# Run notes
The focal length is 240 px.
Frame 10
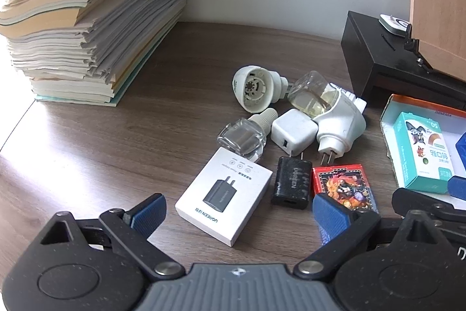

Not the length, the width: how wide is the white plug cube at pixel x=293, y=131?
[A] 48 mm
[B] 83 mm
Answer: [A] 48 mm
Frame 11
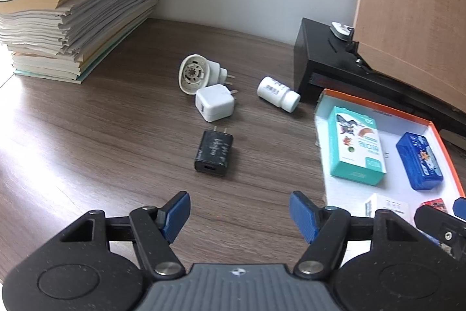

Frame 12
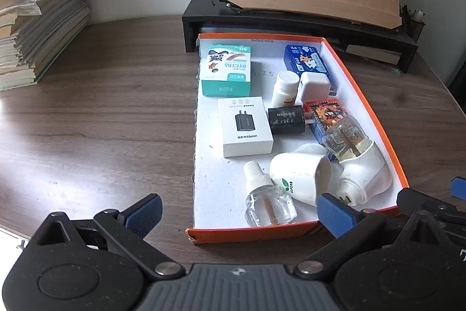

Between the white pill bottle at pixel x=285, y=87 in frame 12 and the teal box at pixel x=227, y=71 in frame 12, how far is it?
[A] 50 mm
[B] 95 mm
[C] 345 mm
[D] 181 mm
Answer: [B] 95 mm
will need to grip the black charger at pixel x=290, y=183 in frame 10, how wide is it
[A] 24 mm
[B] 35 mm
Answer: [B] 35 mm
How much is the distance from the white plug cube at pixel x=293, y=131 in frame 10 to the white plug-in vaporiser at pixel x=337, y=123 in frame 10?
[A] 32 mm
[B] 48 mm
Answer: [B] 48 mm
